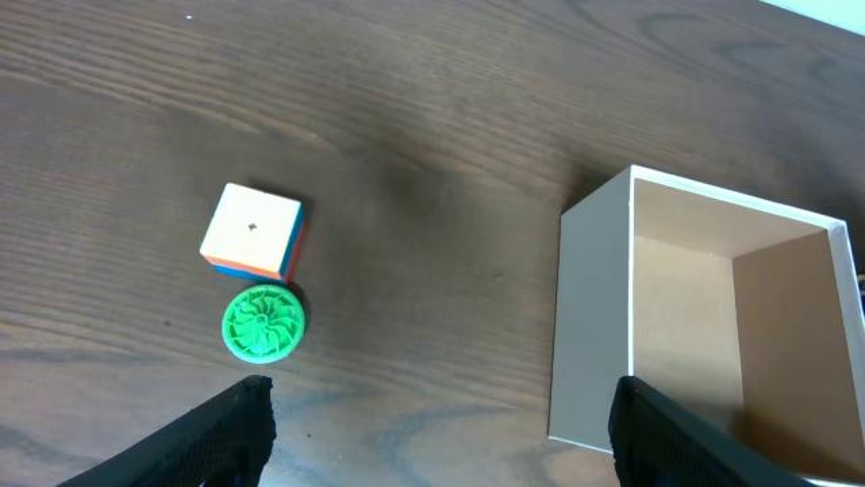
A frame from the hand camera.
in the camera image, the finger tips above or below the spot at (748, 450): Above.
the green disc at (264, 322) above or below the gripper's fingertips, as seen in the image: Above.
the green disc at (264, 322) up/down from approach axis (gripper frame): Down: 100 millimeters.
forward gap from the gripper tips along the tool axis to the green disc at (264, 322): 164 millimeters.
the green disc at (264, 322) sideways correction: Left: 112 millimeters.
